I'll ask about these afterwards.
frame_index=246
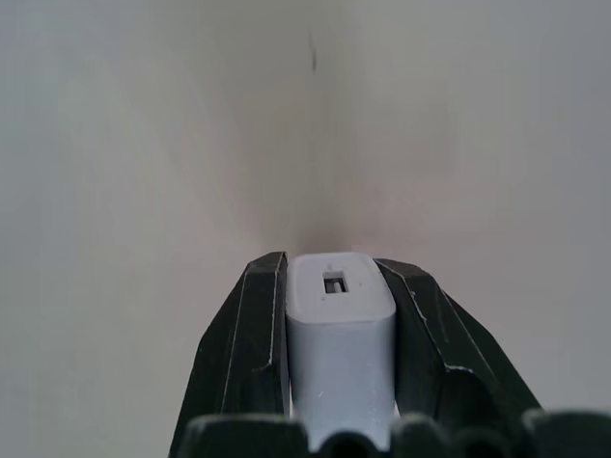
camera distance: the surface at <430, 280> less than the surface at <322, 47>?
Yes.

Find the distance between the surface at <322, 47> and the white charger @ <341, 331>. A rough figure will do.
8 cm.

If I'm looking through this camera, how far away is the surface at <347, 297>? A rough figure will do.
8 cm.

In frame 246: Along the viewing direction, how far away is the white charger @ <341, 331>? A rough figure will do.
7 cm.

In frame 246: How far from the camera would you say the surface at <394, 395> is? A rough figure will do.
8 cm.

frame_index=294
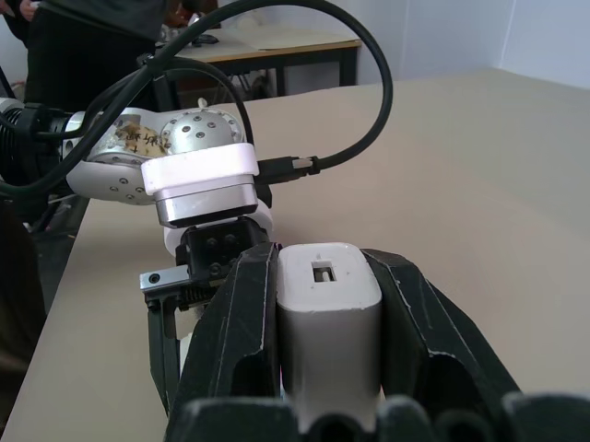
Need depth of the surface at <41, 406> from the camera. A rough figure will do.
20 cm.

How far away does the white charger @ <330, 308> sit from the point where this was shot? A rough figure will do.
7 cm.

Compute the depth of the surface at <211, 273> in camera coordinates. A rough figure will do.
18 cm.

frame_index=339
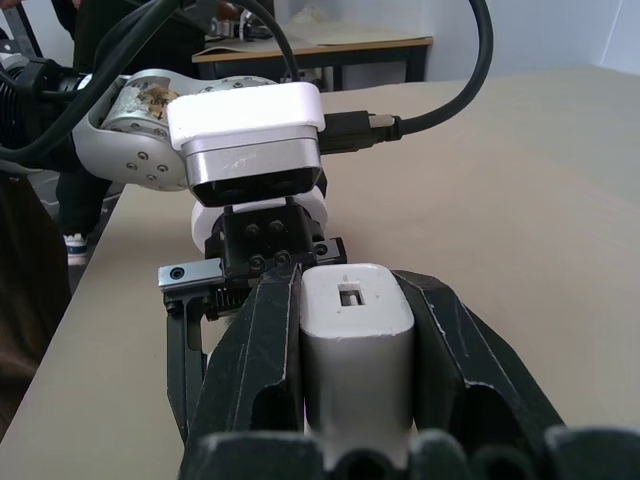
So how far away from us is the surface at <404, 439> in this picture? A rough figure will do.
8 cm.

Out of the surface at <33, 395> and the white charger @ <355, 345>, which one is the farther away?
The surface at <33, 395>.

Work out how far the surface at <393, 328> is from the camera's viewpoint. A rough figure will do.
7 cm.

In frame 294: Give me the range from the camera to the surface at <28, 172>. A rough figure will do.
24 cm.

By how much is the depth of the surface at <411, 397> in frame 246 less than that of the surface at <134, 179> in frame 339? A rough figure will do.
14 cm.

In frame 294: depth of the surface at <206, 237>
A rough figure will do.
18 cm.

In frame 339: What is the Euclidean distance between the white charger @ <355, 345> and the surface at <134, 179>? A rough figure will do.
18 cm.

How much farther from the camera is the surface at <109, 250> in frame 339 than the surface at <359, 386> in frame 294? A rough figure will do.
23 cm.

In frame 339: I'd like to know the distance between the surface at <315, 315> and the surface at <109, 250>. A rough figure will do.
28 cm.

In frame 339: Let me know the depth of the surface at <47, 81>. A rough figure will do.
20 cm.

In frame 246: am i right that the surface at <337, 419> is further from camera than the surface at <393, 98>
No.

